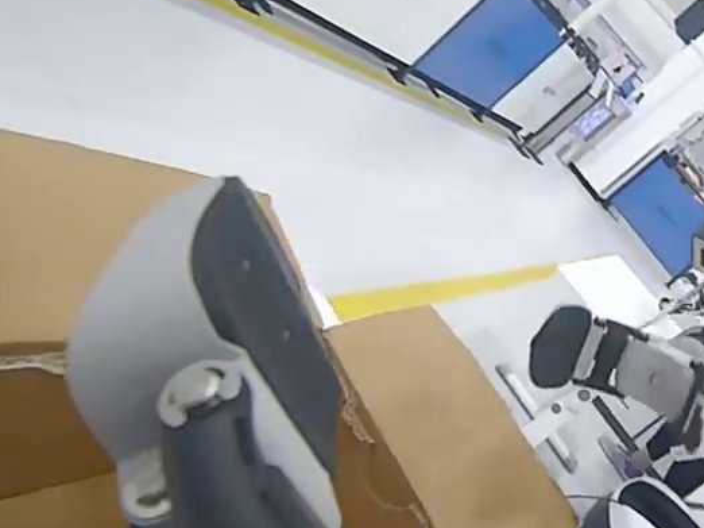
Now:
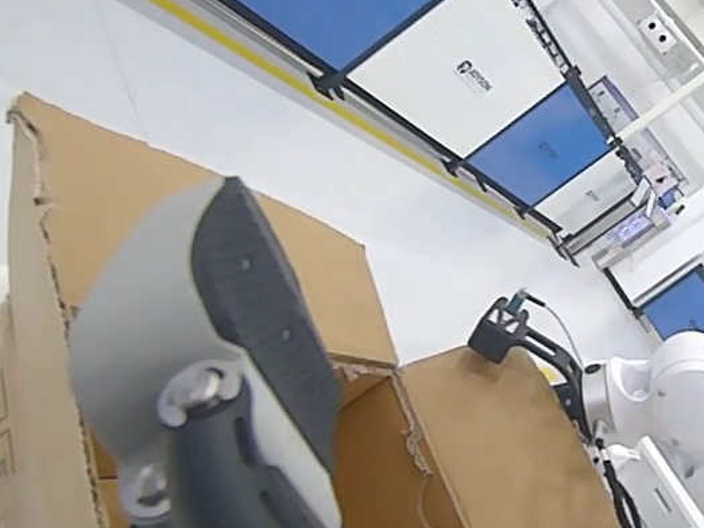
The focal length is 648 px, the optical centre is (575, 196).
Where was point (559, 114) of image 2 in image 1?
[506, 8]
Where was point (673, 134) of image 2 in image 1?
[627, 19]
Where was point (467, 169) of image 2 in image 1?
[415, 75]
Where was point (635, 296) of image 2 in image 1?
[602, 187]
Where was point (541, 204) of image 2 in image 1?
[498, 105]
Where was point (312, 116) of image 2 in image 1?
[239, 36]
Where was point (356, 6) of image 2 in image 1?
out of view
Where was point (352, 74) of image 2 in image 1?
out of view
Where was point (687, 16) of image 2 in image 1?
out of view
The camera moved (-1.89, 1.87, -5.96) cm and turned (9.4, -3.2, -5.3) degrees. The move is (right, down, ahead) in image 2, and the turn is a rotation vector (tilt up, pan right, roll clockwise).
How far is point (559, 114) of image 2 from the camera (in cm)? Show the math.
Match in image 1: (506, 8)
Lens distortion: small
Without the rotation = (506, 8) rotated by (-9.4, 3.2, 5.3) degrees = (556, 116)
Parallax in x = 556 - 559 = -3 px, too small to triangulate
Estimated depth ≈ 444.1 cm
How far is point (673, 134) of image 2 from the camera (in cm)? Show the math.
Match in image 1: (627, 19)
Lens distortion: small
Without the rotation = (627, 19) rotated by (-9.4, 3.2, 5.3) degrees = (673, 135)
Parallax in y = 135 - 134 = 1 px, too small to triangulate
Estimated depth ≈ 897.7 cm
